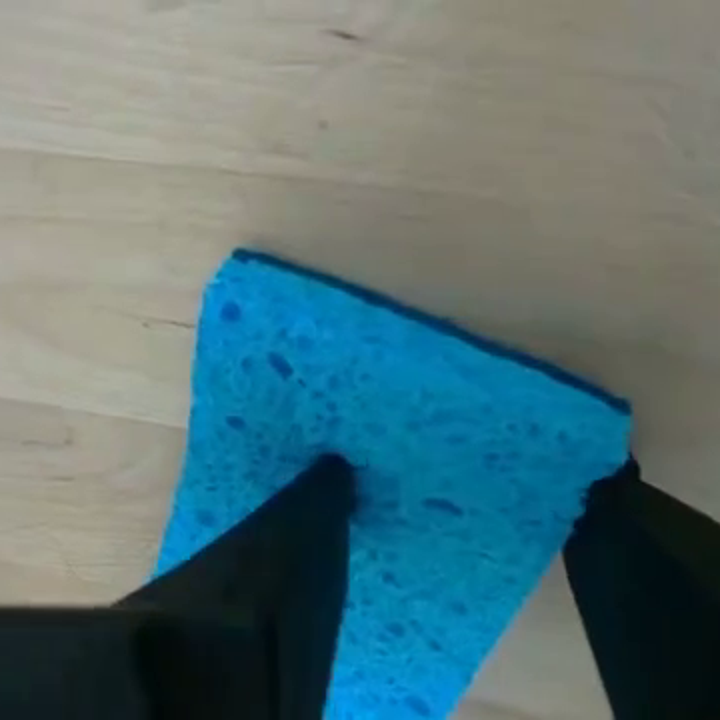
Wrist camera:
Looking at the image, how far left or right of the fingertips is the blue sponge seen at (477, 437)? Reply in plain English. Best guess: 0.002 m right.
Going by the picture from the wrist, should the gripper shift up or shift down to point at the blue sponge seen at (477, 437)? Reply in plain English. Should be up.
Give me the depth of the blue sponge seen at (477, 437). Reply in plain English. 0.090 m from the camera.
